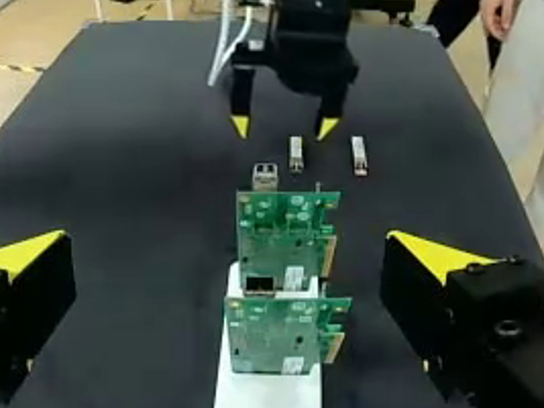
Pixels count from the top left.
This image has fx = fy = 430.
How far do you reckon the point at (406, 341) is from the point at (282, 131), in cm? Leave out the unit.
30.2
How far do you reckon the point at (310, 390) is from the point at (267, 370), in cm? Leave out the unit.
4.8
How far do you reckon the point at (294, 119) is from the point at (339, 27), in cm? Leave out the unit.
19.5
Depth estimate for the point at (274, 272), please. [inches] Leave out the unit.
13.1
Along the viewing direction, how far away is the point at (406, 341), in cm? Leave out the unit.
34.9
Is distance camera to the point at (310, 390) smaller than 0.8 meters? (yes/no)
yes
